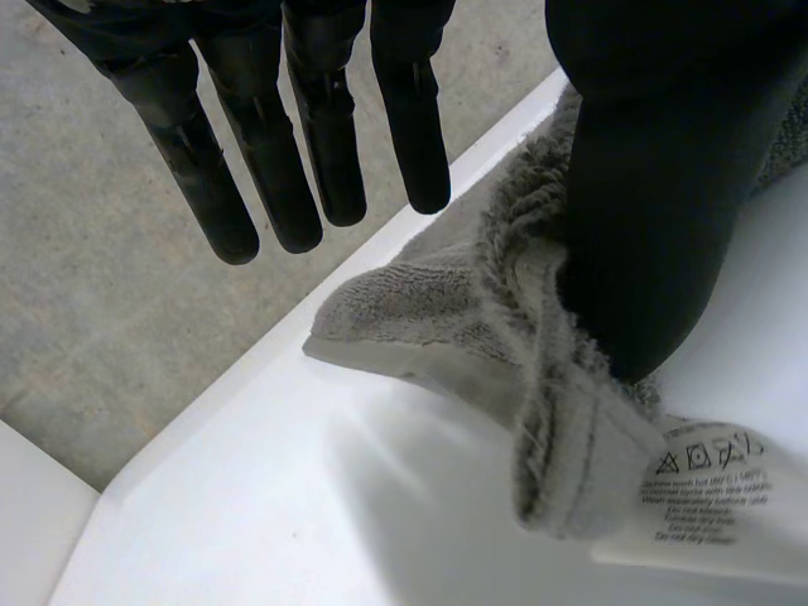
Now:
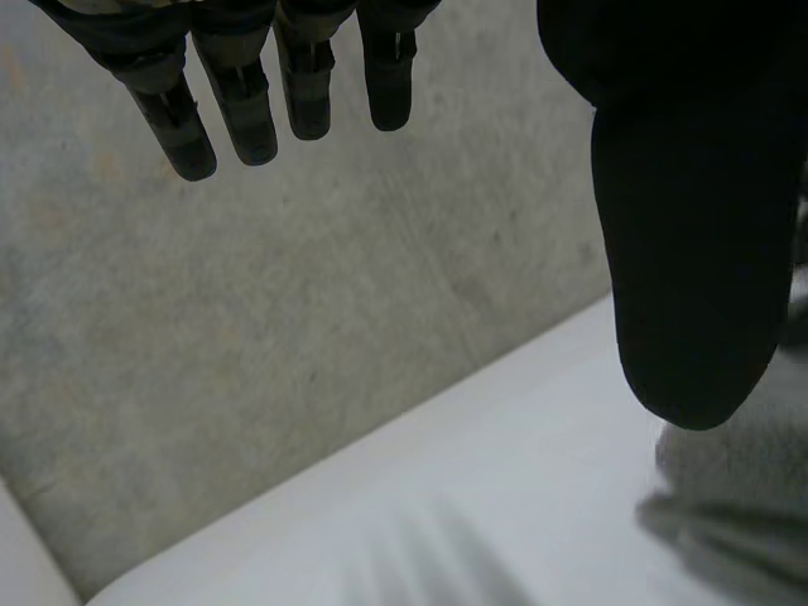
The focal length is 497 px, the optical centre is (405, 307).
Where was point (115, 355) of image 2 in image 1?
[47, 242]
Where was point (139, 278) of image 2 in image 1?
[45, 152]
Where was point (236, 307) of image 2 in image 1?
[165, 166]
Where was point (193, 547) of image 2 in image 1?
[196, 408]
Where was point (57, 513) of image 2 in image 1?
[41, 417]
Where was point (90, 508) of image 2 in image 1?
[75, 404]
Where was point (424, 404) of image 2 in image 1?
[383, 228]
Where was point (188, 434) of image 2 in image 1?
[155, 308]
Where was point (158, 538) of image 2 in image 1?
[156, 416]
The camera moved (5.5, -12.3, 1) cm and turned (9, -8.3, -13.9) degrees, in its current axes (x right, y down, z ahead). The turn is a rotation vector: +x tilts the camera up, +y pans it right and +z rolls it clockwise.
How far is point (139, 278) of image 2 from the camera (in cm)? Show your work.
Match in image 1: (45, 152)
Lens distortion: small
Corrected for the turn = (45, 152) rotated by (-9, 8.3, 13.9) degrees = (189, 179)
Parallax in y = 179 - 278 = -99 px
Pixels from centre = 179 - 307 = -128 px
Depth = (focal length * move down - pixels from centre * move ahead) / parallax = (497 * (-12.3) - (-128) * 1) / (-99) = (-6113.1 - (-128)) / (-99) = -5985.1 / (-99) = 60.5 cm
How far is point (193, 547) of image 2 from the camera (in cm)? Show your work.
Match in image 1: (196, 408)
Lens distortion: small
Corrected for the turn = (196, 408) rotated by (-9, 8.3, 13.9) degrees = (243, 439)
Parallax in y = 439 - 547 = -108 px
Pixels from centre = 439 - 307 = 132 px
Depth = (focal length * move down - pixels from centre * move ahead) / parallax = (497 * (-12.3) - 132 * 1) / (-108) = (-6113.1 - 132) / (-108) = -6245.1 / (-108) = 57.8 cm
